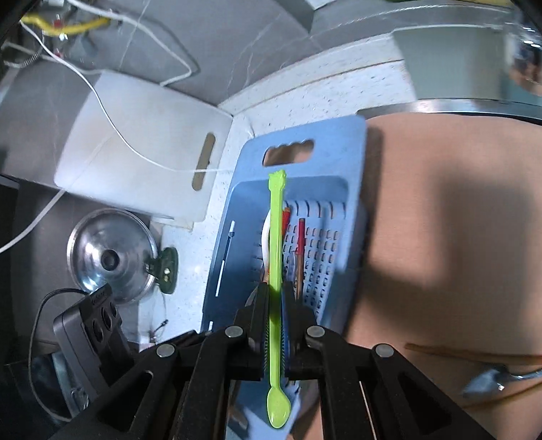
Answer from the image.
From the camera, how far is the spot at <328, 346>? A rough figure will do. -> About 3 in
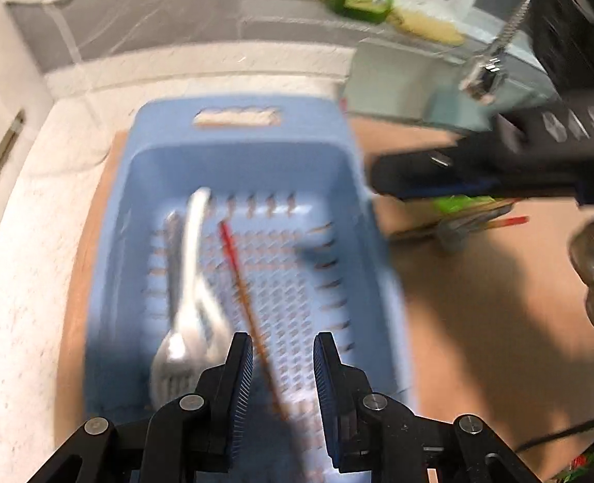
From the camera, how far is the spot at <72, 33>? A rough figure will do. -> About 11 in
